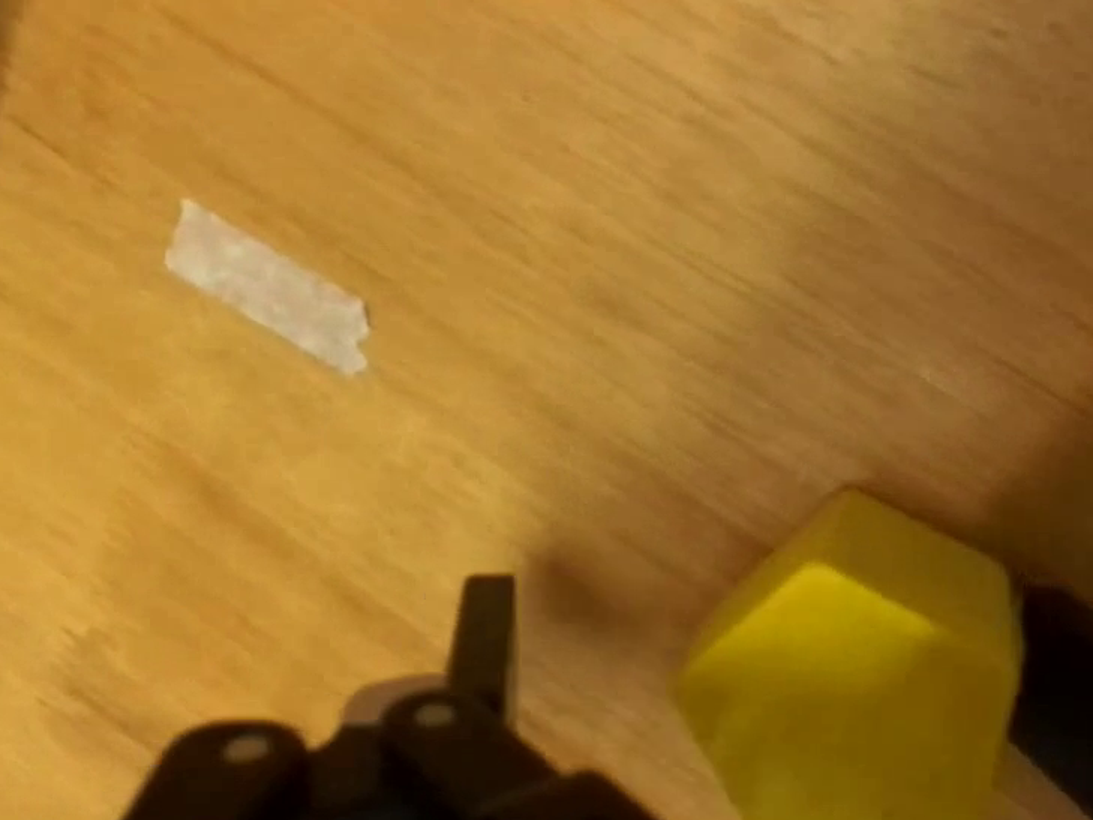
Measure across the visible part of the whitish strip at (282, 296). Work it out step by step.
Real span ≈ 4.2 cm
Edges: (173, 232), (363, 344)
Apparent span = √((363 − 173)² + (344 − 232)²) = 221 px
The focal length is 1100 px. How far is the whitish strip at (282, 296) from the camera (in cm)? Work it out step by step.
Distance = focal length × real span / apparent span = 1100 × 4.2 / 221 = 20.9 cm
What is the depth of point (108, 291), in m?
0.212
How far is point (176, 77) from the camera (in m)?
0.197
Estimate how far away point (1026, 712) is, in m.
0.158
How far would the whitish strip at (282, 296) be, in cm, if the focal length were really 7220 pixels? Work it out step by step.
Distance = focal length × real span / apparent span = 7220 × 4.2 / 221 = 137.2 cm
